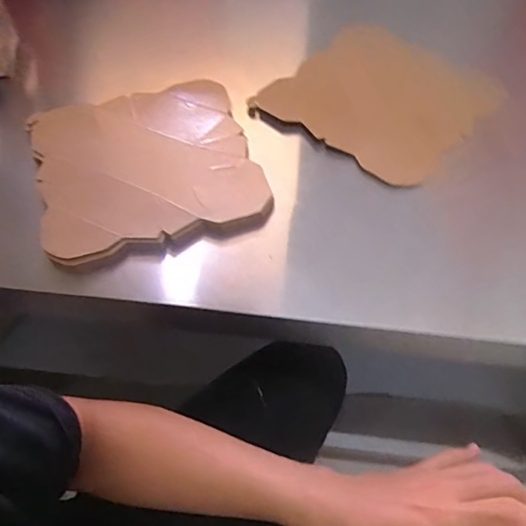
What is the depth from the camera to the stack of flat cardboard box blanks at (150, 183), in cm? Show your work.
Opposite edges: (40, 230), (266, 177)
Real span across the view ≈ 27.7 cm
Apparent span = √((266 − 40)² + (230 − 177)²) = 232 px
Focal length ≈ 500 px
Depth = focal length × real span ÷ apparent span = 500 × 27.7 ÷ 232 = 59.7 cm
